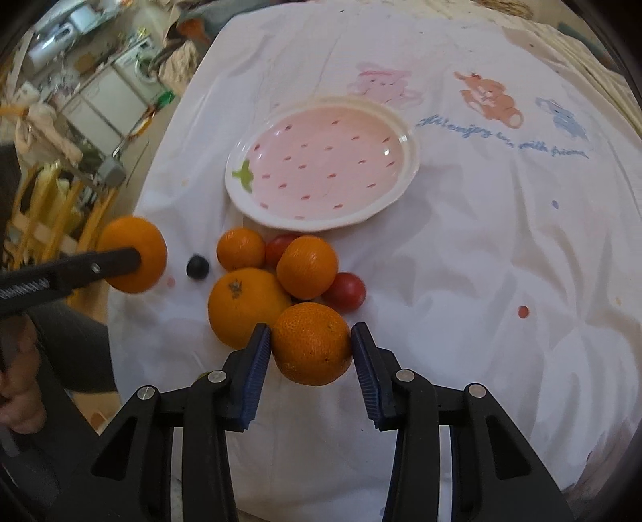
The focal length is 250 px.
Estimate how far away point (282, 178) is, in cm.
25.2
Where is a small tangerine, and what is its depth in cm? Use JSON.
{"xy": [311, 343], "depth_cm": 11.2}
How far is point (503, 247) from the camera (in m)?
0.16
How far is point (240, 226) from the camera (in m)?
0.23
